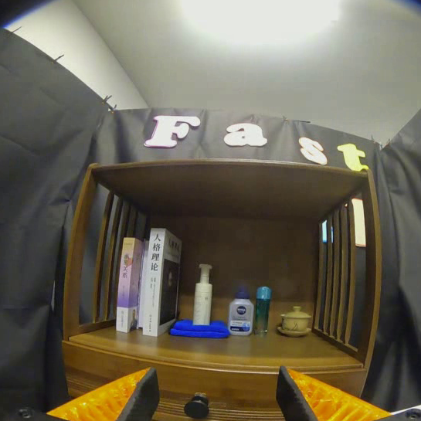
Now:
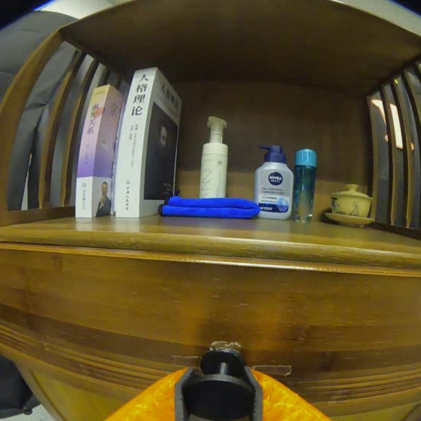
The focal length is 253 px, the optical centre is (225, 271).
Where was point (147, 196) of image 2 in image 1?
[161, 322]
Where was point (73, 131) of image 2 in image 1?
[111, 265]
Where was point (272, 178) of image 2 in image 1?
[239, 309]
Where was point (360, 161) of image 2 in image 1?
[309, 280]
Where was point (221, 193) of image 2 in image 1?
[207, 319]
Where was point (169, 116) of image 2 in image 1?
[174, 261]
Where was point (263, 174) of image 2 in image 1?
[233, 307]
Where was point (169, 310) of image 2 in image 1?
[179, 391]
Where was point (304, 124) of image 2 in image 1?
[268, 257]
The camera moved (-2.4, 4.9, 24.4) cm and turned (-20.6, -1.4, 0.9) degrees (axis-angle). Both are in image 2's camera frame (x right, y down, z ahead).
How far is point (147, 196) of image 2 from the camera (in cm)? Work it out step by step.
In image 1: (161, 322)
Lens distortion: too large to triangulate
Estimated depth ~ 31.8 cm
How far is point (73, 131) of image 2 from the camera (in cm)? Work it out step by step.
In image 1: (111, 265)
Lens distortion: too large to triangulate
Estimated depth ~ 27.9 cm
